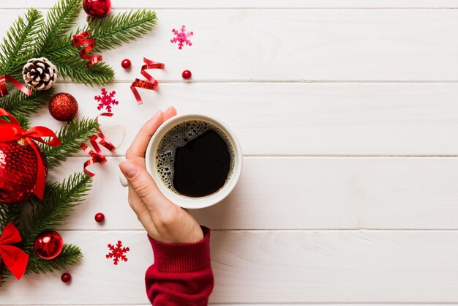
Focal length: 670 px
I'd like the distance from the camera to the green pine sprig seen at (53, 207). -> Looks like 664 mm.
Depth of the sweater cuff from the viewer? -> Roughly 616 mm from the viewpoint.
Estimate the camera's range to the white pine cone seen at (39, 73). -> Its depth is about 643 mm.
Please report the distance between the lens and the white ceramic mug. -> 623 mm.
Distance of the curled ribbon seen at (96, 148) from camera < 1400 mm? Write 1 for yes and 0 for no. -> 1
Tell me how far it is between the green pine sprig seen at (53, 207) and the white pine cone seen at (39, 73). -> I get 133 mm.
